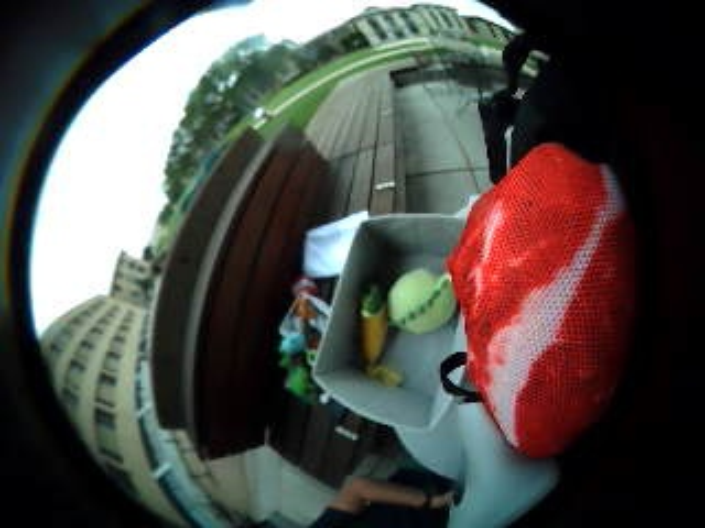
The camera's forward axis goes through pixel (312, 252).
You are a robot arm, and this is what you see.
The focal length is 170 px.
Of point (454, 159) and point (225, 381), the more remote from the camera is point (454, 159).
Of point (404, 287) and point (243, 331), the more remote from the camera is point (243, 331).
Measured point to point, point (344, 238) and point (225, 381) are 100.9 centimetres apart.
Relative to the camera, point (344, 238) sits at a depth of 92.0 centimetres.
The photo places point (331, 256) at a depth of 92.5 centimetres.
